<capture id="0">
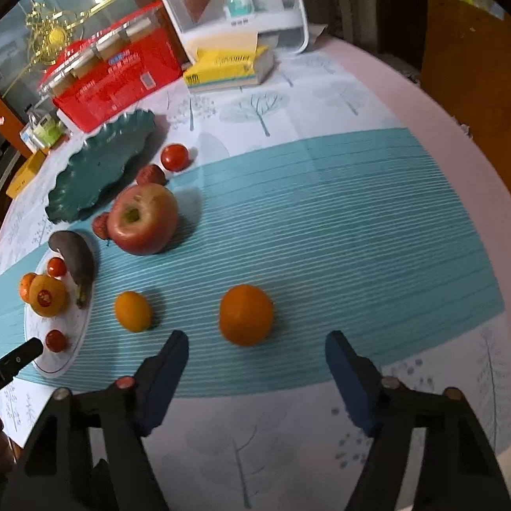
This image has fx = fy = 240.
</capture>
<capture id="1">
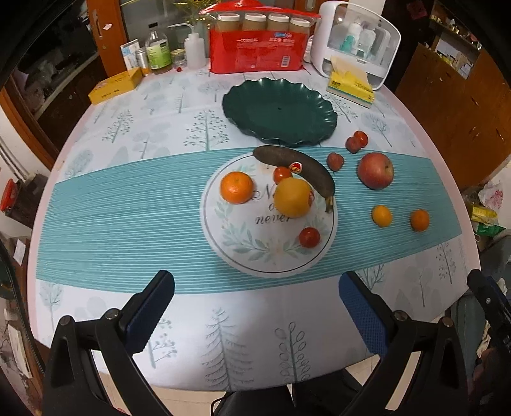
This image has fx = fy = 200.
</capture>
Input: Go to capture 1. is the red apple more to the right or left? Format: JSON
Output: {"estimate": "right"}
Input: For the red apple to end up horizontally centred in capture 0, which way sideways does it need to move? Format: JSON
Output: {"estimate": "right"}
